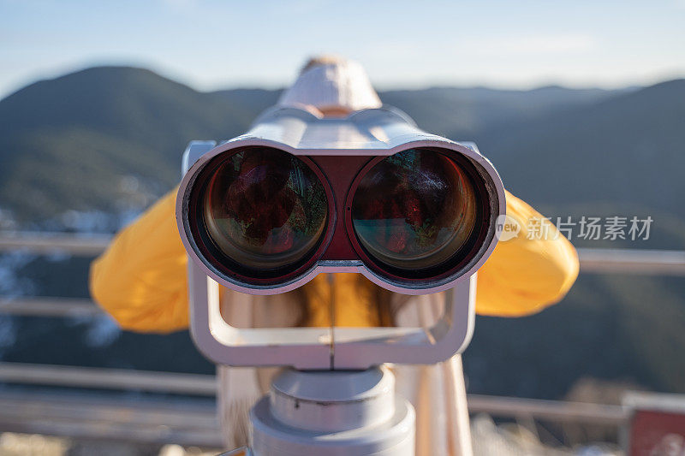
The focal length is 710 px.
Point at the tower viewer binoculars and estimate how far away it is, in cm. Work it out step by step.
Pixel: (339, 204)
Edges: (177, 202), (503, 204)
Size in the image = √((503 − 177)² + (204 − 202)²) = 326 px
Actual size ≈ 26.5 cm
Depth = focal length × actual size ÷ size in the image = 710 × 26.5 ÷ 326 = 57.7 cm
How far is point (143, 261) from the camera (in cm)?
80.0
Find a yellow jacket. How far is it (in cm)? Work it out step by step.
Pixel: (162, 275)
Edges: (90, 279), (576, 272)
Size in the image = √((576 − 90)² + (279 − 272)²) = 486 px
Actual size ≈ 56.0 cm
Depth = focal length × actual size ÷ size in the image = 710 × 56.0 ÷ 486 = 81.8 cm
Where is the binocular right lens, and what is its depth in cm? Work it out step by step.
Pixel: (416, 212)
Edges: (385, 269), (447, 156)
Size in the image = √((447 − 385)² + (269 − 156)²) = 129 px
Actual size ≈ 10.6 cm
Depth = focal length × actual size ÷ size in the image = 710 × 10.6 ÷ 129 = 58.3 cm
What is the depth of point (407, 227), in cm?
58.3
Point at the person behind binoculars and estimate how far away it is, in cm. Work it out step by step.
Pixel: (360, 303)
Edges: (90, 275), (562, 296)
Size in the image = √((562 − 90)² + (296 − 275)²) = 472 px
Actual size ≈ 56.3 cm
Depth = focal length × actual size ÷ size in the image = 710 × 56.3 ÷ 472 = 84.7 cm
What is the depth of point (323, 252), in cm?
58.0
